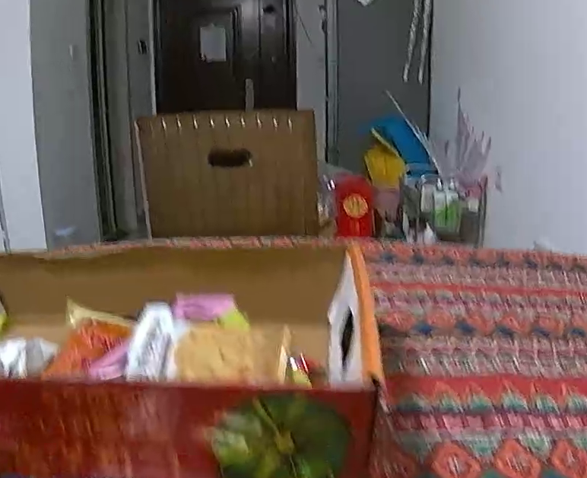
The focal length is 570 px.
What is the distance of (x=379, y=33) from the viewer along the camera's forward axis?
2.897 metres

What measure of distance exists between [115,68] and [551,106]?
10.509 feet

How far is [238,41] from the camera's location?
4.604 metres

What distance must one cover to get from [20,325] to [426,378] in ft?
1.119

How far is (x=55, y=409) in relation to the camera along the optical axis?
22.2cm

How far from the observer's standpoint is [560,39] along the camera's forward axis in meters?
1.333

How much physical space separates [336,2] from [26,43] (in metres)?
1.564

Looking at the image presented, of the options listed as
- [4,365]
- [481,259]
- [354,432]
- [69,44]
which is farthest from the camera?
[69,44]

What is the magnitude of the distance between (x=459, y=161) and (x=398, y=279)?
6.324 ft

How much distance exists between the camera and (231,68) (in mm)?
4660

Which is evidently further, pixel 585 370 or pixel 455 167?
pixel 455 167

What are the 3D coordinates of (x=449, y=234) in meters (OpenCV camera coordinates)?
(0.567, -0.033, 2.032)

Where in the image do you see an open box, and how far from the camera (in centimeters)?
[81,422], 22.3 centimeters

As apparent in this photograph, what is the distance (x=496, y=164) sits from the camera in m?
1.890

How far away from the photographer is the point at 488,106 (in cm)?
197.9

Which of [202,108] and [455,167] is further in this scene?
[202,108]

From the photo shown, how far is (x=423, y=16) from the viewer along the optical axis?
2.860 meters

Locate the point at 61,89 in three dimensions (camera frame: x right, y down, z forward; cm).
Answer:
(-123.7, -89.2, 289.7)
